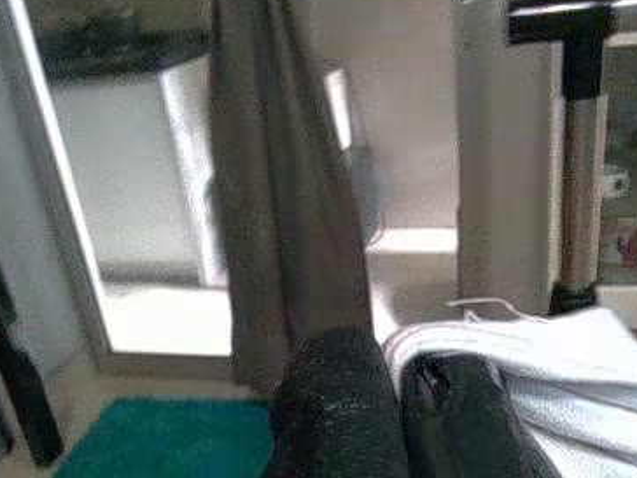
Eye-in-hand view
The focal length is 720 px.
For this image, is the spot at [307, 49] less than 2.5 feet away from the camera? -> no
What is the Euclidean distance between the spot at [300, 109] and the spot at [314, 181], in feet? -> 0.4 feet
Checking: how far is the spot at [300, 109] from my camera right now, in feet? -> 3.9 feet
